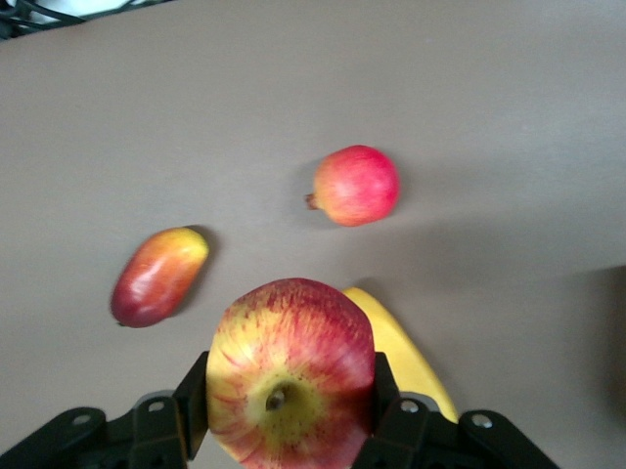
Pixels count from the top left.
<question>To grasp the oval fruit located at (155,280), what opening width is needed (cm)? Round it.</question>
<answer>Roughly 6 cm.</answer>
<question>What size is the oval fruit located at (155,280) along its longest edge (cm)? Round it.</question>
<answer>Roughly 12 cm.</answer>
<question>Taking depth into account, what's the distance between the oval fruit located at (155,280) and the banana located at (414,375) (cm)? Round it.</question>
<answer>Roughly 27 cm.</answer>
<question>From the camera's point of view, which is nearer: the banana or the apple located at (290,365)?</question>
<answer>The apple.</answer>
